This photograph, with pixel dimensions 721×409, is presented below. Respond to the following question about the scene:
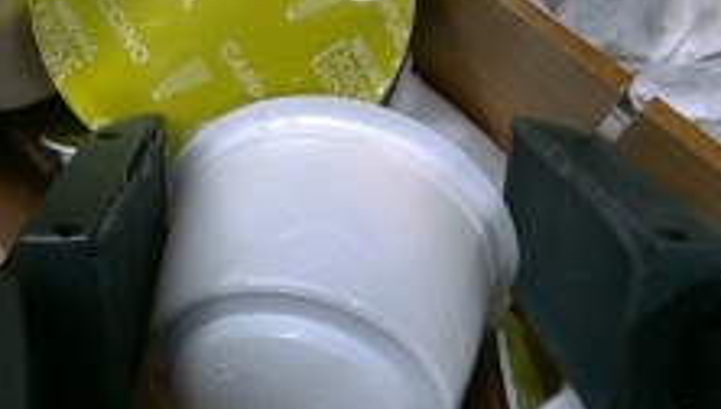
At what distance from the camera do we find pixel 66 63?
0.091 m

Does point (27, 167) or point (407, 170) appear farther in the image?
point (27, 167)

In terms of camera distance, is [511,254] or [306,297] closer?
[306,297]

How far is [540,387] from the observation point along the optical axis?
0.097 m

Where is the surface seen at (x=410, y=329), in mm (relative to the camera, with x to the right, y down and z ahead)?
(5, 12, 72)

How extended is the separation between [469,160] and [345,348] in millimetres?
28

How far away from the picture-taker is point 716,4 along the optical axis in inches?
3.98

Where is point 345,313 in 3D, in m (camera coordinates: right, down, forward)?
(-0.002, 0.010, 0.070)

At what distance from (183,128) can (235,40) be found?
0.014 metres

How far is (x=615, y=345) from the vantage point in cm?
7.1

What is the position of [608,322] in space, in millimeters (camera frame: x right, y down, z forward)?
(23, 11, 72)

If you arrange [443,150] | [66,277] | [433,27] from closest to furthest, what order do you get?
1. [66,277]
2. [443,150]
3. [433,27]

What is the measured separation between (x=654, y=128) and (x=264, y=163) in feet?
0.161

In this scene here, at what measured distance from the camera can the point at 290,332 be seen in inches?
2.71

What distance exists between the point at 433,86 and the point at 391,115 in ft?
0.106

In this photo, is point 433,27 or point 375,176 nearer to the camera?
point 375,176

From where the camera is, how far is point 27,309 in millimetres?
64

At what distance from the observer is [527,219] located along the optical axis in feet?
0.288

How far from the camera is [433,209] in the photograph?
3.19 inches

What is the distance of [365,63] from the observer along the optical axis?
9.3 centimetres

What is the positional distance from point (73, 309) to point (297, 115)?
33mm

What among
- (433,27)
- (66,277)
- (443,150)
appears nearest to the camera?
(66,277)
